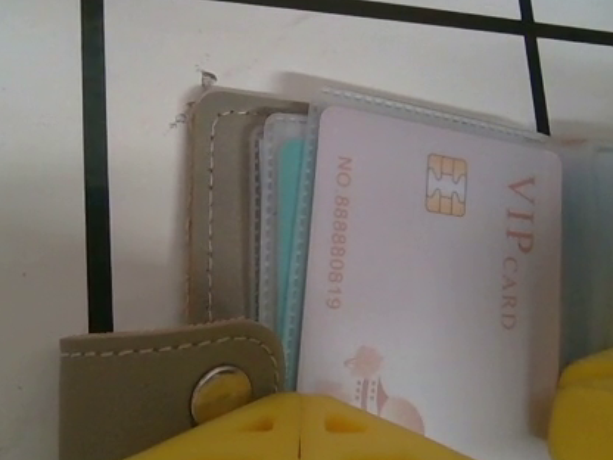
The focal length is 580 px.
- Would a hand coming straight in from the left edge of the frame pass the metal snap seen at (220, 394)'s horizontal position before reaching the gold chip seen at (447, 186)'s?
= yes
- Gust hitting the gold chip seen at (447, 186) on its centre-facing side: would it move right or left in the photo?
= right
